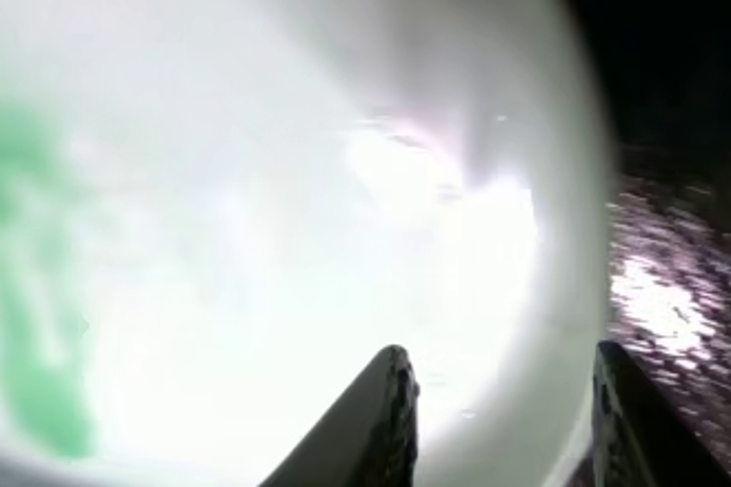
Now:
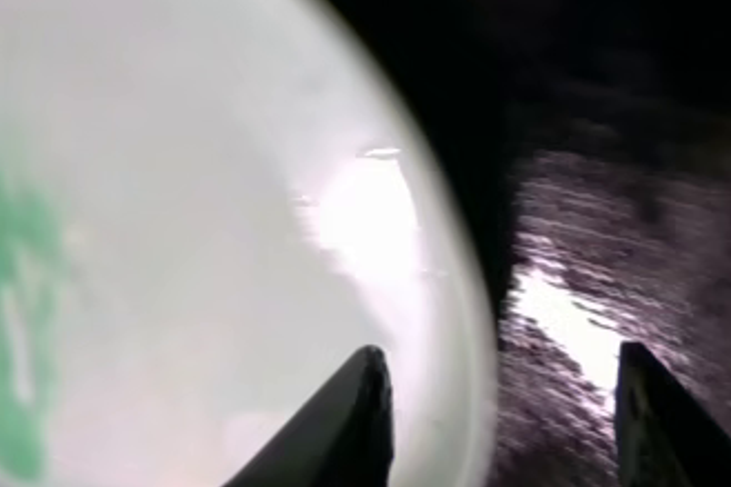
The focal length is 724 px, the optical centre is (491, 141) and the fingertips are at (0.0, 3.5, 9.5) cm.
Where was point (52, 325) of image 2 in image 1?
[71, 267]
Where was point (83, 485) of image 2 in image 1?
[141, 459]
